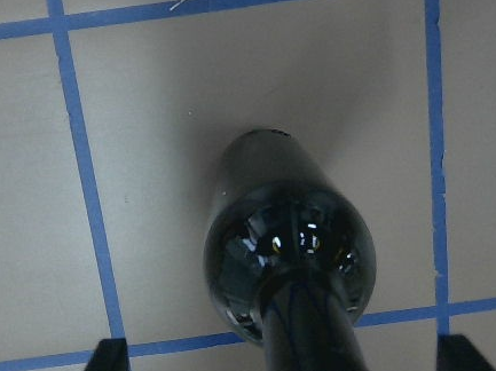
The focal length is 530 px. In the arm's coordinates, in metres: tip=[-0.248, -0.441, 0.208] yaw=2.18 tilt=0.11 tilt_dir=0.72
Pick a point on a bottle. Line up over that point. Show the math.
Bottle: pixel (289, 253)
Going straight down, the gripper lands at: (278, 351)
Error right in the picture ≈ 0.007 m
Error up in the picture ≈ 0.013 m
Picture right, in the arm's axes = (cos(yaw), sin(yaw)) = (cos(2.18), sin(2.18)) = (-0.572, 0.820)
Picture up, in the arm's axes = (-sin(yaw), cos(yaw)) = (-0.820, -0.572)
Move = error right × picture right + error up × picture up = 0.007 × (-0.572, 0.820) + 0.013 × (-0.820, -0.572) = (-0.015, -0.002) m
Goal = tip + move = (-0.248, -0.441) + (-0.015, -0.002) = (-0.263, -0.443) m
Distance to move = √((-0.015)² + (-0.002)²) = 0.015 m
Already lined up (within 0.02 m)? 0.015 < 0.02, so yes
